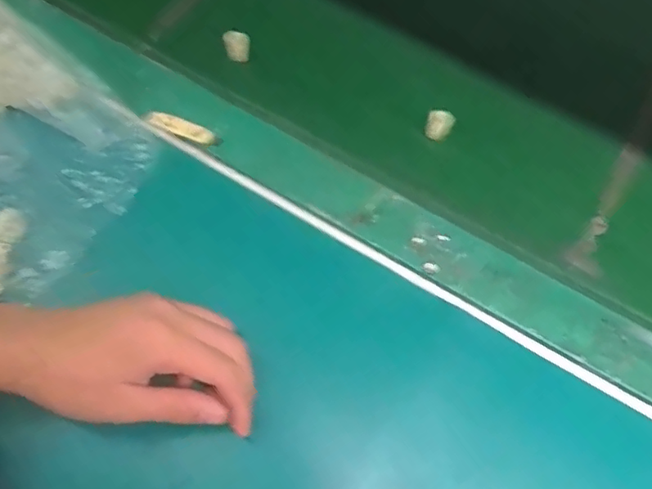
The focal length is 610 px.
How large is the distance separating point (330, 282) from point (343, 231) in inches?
1.67

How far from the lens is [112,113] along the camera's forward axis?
433 millimetres

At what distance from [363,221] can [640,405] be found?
0.778 ft

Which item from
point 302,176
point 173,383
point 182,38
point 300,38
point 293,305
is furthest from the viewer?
point 300,38

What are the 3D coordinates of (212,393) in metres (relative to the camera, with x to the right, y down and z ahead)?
(-0.070, 0.092, 0.376)

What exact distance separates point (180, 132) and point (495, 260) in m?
0.262

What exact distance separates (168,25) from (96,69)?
0.451ft

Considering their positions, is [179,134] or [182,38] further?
[182,38]

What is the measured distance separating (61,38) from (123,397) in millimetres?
277

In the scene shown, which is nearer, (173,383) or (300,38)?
(173,383)

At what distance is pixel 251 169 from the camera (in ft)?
1.596

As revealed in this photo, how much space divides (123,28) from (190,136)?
0.163 metres

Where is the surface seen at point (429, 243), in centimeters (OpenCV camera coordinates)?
(7.9, -0.1, 46.5)

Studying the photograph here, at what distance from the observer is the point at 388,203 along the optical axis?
461 mm

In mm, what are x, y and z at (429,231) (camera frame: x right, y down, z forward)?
(79, -10, 463)

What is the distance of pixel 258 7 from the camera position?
644 mm

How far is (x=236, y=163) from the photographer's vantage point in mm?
486

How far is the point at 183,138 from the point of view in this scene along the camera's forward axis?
0.477m

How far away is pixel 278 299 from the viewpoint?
1.445 ft

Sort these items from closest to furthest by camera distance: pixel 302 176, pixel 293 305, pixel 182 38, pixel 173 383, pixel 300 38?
pixel 173 383, pixel 293 305, pixel 302 176, pixel 182 38, pixel 300 38

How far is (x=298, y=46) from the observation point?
714 mm

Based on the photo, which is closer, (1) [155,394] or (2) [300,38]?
(1) [155,394]

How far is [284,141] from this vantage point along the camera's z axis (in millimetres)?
467
